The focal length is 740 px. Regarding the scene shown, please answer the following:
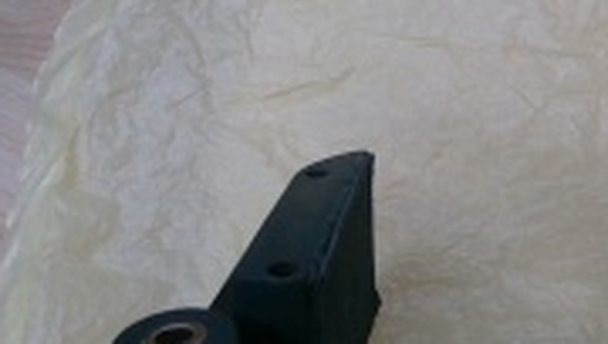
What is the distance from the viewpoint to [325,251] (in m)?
0.080

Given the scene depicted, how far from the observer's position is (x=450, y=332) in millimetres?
120

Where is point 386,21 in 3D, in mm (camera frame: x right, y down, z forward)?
(18, -32, 156)

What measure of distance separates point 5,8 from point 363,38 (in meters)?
0.092

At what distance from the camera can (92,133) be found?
0.537ft

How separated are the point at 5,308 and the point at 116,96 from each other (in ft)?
0.155

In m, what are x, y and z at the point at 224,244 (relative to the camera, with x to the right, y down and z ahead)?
(-0.013, 0.013, 0.132)

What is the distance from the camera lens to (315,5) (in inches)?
6.46

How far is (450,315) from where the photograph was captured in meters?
0.121

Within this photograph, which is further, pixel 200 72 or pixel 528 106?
pixel 200 72

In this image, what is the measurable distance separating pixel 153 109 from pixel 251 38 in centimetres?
2.5

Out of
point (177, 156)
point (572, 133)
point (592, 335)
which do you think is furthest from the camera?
point (177, 156)

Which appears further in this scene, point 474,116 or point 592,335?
point 474,116

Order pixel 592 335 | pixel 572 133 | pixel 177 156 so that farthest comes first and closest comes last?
pixel 177 156 > pixel 572 133 > pixel 592 335

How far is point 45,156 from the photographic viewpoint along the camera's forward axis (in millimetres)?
164

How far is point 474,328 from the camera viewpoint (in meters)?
0.120

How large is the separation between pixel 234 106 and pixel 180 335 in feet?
0.283

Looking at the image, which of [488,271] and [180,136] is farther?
[180,136]

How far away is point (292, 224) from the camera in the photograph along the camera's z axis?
85mm

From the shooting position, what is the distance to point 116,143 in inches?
6.28

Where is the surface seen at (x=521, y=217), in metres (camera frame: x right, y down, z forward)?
(0.039, 0.008, 0.127)

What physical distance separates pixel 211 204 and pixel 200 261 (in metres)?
0.017

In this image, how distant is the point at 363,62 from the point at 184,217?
1.84 inches
